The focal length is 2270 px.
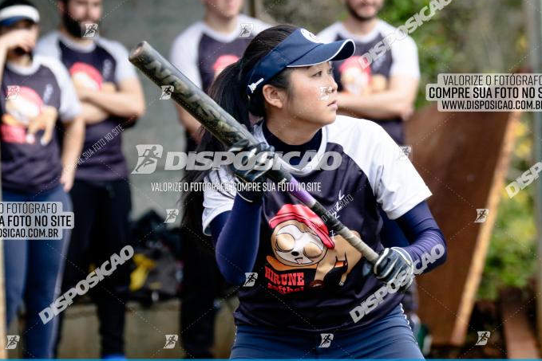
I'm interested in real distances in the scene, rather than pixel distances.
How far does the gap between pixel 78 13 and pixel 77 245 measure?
1305 millimetres

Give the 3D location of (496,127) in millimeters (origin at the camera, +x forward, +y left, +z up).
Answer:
(13945, -1383, 329)

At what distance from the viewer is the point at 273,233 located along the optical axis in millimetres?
7638

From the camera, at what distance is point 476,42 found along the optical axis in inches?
910

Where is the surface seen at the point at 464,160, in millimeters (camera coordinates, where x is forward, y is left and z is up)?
(14241, -1217, 125)

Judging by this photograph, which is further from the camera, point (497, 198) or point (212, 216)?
point (497, 198)

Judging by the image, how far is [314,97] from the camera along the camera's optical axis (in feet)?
25.0

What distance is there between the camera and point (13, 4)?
1219 centimetres

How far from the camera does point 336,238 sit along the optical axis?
7.68 meters

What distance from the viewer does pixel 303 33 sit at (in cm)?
781

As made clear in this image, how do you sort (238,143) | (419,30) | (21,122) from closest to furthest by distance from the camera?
1. (238,143)
2. (21,122)
3. (419,30)

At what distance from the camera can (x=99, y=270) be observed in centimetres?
1245

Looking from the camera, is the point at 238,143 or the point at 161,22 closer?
the point at 238,143

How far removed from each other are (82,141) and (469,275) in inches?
97.4

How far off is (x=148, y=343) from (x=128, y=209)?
1679mm

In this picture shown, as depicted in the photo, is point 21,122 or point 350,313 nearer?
point 350,313

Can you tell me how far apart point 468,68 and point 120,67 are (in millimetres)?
9185

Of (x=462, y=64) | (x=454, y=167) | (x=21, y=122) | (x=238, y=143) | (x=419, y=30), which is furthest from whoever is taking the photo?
(x=462, y=64)

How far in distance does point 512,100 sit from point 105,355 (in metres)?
2.85

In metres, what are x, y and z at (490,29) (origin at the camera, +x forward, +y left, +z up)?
(24.05, -2.33, 1.60)

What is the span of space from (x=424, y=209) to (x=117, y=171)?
5.12 meters

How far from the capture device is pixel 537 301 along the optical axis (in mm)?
13270

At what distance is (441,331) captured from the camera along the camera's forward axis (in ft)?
44.2
